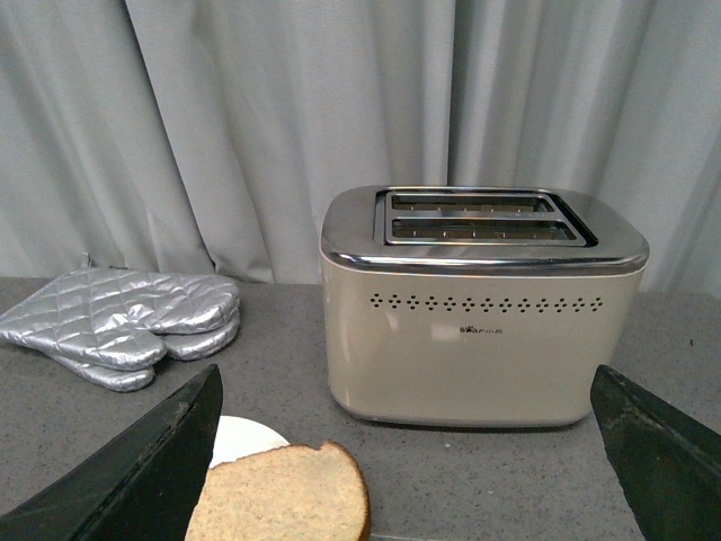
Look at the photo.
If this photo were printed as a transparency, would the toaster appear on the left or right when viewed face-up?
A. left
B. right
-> B. right
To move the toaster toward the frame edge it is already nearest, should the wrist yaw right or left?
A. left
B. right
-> A. left
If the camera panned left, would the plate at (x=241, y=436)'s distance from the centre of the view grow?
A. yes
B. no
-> B. no
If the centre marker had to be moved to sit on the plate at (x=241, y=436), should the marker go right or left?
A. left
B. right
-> A. left
